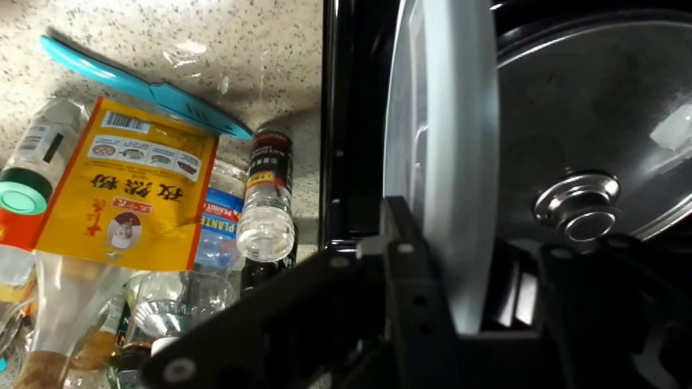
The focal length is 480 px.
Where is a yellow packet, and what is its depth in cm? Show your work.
Pixel: (126, 208)
Edge pixels: (65, 172), (201, 215)
Size in pixels = sqrt((201 - 65)**2 + (215 - 172)**2) = 143 px
Real size ~ 11.5 cm
Distance = focal length * real size / size in pixels = 480 * 11.5 / 143 = 38.6 cm
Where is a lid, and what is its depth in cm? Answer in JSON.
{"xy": [22, 189], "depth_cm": 37.5}
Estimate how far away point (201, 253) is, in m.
0.451
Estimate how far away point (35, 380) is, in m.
0.321
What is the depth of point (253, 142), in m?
0.472
